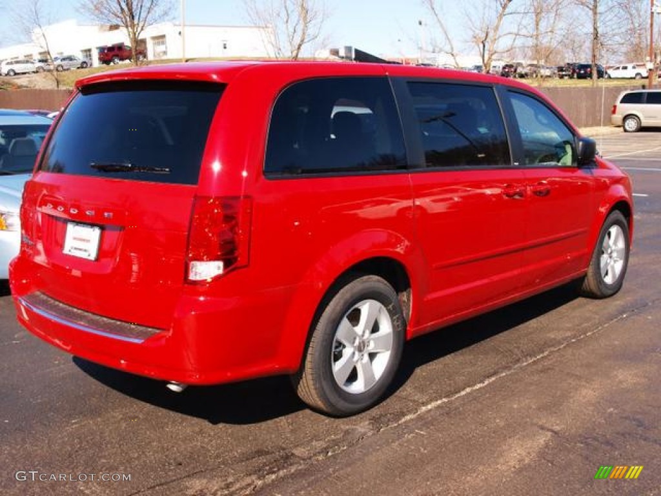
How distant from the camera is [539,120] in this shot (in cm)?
527

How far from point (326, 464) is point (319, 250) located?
98cm

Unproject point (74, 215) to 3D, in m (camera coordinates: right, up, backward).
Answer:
(-1.24, 0.16, -3.54)

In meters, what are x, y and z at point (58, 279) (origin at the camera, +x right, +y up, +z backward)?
(-1.36, -0.16, -3.68)

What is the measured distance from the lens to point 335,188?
3.57 m

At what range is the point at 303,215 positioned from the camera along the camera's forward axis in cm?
340

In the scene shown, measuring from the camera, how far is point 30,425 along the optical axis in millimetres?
3752

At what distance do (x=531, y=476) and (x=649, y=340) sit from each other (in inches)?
92.6

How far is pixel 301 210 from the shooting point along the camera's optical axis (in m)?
3.39

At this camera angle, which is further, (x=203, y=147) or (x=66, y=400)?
(x=66, y=400)

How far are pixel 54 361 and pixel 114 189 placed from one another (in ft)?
6.08

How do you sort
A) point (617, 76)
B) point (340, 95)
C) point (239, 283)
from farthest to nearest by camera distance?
point (617, 76), point (340, 95), point (239, 283)

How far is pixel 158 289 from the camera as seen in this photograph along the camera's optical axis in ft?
10.7

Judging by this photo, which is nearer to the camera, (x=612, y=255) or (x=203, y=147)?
(x=203, y=147)

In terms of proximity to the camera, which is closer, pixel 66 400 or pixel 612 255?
pixel 66 400

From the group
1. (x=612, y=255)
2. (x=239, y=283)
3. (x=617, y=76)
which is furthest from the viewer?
(x=617, y=76)

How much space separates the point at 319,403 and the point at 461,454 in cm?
74

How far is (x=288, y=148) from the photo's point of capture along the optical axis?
136 inches

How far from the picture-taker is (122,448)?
11.5 feet

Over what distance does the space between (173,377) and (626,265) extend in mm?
4528

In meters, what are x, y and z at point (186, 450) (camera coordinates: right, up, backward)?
(-0.68, -0.96, -3.48)

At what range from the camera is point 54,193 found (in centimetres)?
372

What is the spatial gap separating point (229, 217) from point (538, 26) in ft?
107
